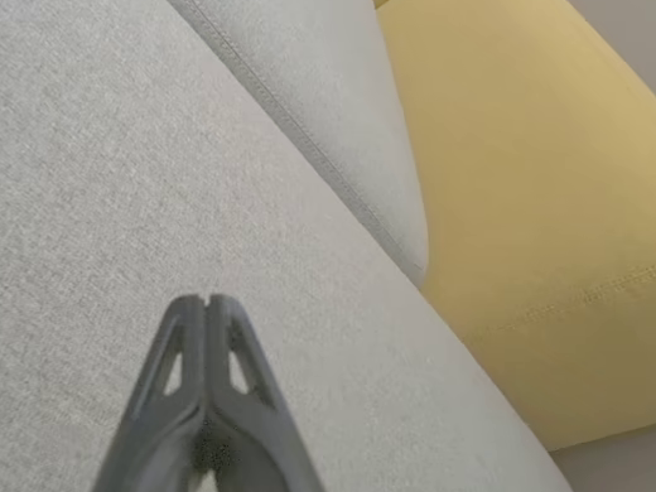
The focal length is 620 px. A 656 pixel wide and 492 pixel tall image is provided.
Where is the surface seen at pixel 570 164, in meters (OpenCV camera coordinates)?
(0.315, -0.108, 0.895)

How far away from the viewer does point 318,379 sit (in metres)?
0.31

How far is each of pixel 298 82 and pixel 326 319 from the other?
1.228ft

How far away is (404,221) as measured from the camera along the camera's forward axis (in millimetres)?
789

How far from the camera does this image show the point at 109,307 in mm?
209

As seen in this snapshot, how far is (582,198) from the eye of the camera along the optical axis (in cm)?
84.7

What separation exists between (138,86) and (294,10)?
460 millimetres

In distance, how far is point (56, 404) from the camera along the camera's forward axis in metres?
0.17

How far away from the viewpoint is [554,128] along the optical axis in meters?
0.97

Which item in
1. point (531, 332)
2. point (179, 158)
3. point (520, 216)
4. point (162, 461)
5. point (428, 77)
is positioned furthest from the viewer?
point (428, 77)

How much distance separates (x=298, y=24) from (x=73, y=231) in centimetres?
55.0

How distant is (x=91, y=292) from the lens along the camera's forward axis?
0.673 ft

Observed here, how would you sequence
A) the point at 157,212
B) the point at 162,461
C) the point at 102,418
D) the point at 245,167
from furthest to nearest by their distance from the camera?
the point at 245,167 → the point at 157,212 → the point at 102,418 → the point at 162,461

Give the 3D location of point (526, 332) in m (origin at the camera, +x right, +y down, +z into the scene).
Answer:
(0.235, 0.105, 0.805)

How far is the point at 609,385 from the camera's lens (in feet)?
2.77

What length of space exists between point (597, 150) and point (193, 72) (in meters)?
0.68

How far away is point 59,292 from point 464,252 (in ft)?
2.44

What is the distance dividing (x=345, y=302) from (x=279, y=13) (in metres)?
0.41

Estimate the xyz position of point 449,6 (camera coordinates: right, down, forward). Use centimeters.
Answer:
(25.2, -51.1, 140.0)

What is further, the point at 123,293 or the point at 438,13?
the point at 438,13

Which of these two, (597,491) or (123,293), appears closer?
(123,293)

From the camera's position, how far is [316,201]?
1.449ft

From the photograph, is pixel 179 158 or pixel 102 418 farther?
pixel 179 158
